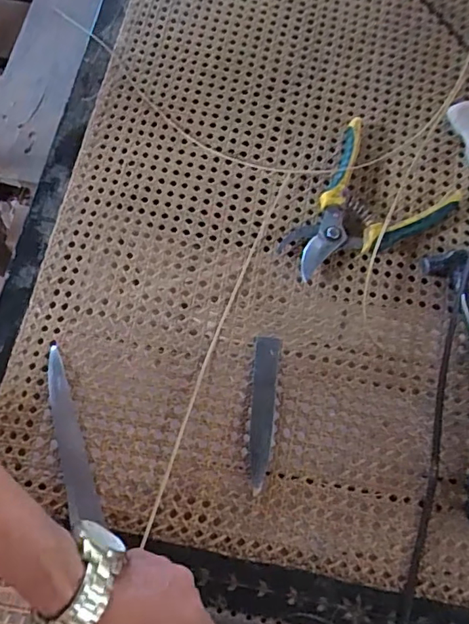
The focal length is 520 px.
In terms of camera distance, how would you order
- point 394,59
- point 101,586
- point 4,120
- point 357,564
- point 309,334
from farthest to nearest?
point 4,120
point 394,59
point 309,334
point 357,564
point 101,586

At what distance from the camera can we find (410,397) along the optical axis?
0.483 meters

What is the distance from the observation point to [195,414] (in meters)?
0.468

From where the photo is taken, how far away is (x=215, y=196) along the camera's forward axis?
0.531 metres

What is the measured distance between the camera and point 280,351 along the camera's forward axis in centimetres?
48.7

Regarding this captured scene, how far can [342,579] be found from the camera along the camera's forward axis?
43.4 centimetres

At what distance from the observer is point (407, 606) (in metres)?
0.429

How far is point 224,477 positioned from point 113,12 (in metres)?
0.534

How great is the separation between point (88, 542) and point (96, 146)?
385 mm

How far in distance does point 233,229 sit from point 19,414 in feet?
0.880

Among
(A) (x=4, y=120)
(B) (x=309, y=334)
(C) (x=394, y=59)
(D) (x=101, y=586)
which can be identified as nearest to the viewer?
(D) (x=101, y=586)

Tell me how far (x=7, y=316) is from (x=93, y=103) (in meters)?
0.247

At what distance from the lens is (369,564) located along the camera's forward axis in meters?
0.438

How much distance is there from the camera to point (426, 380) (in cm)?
48.8

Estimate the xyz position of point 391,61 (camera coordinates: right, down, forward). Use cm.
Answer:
(18.0, -28.6, 59.8)

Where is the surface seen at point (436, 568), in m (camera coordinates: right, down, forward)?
(0.173, 0.220, 0.439)

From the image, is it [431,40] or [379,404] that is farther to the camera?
[431,40]

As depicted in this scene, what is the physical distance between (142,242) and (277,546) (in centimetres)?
30.9

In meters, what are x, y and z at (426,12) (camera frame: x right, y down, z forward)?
(0.227, -0.355, 0.620)

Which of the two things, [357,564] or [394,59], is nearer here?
[357,564]

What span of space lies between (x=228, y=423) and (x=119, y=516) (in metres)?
0.123

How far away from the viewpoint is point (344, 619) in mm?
424

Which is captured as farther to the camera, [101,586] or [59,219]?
[59,219]
